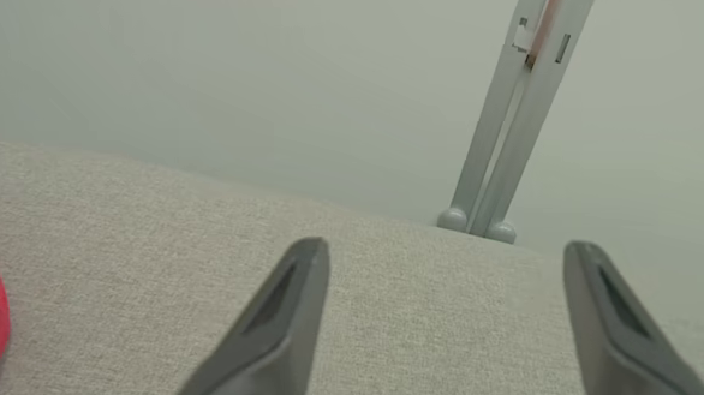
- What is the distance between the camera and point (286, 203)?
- About 47.0 cm
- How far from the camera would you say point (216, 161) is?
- About 79.4 cm
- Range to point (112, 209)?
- About 40.6 cm
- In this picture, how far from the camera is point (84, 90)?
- About 76.4 cm
